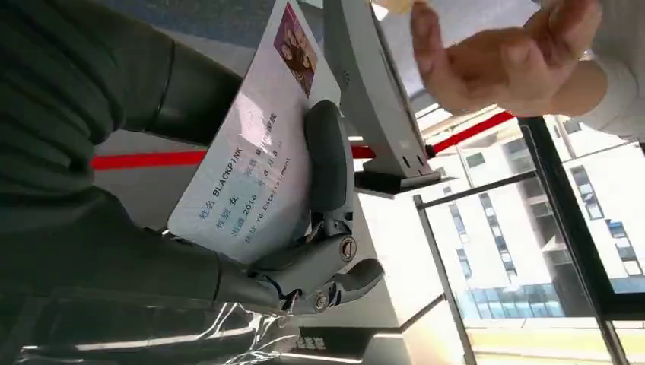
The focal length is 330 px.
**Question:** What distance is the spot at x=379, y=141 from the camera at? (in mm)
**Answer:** I'd say 1245 millimetres.

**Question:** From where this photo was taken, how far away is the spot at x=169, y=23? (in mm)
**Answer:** Roughly 1434 millimetres.

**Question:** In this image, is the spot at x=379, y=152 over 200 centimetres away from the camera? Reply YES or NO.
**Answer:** NO

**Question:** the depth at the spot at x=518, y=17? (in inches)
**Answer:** Roughly 95.0 inches.

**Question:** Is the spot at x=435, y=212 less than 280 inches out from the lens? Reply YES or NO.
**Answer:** YES

